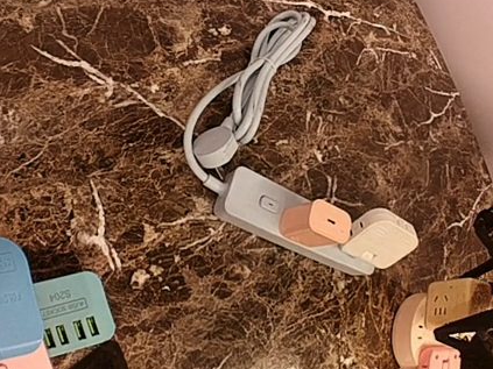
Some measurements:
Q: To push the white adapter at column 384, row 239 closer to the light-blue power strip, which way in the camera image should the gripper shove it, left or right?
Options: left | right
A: left
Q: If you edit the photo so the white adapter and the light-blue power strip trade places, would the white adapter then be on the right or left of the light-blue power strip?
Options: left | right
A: left
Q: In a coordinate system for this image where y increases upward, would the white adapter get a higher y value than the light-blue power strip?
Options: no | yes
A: yes
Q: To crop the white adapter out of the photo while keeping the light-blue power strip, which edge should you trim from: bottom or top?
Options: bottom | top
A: top
